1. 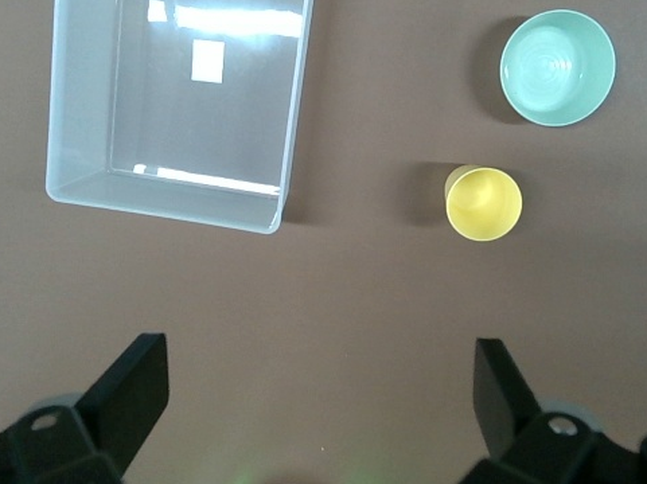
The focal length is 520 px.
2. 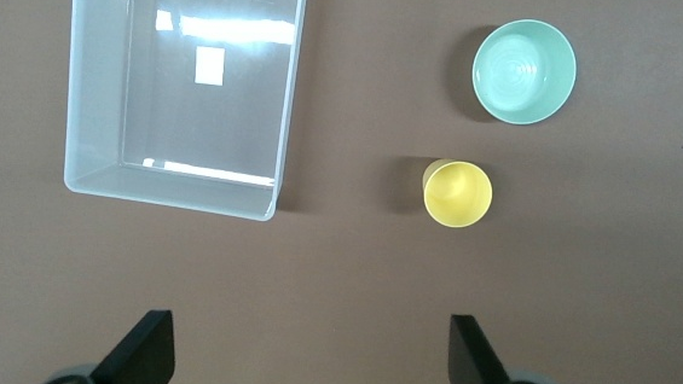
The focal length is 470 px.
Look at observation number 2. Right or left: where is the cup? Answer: right
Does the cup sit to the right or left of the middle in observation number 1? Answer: right
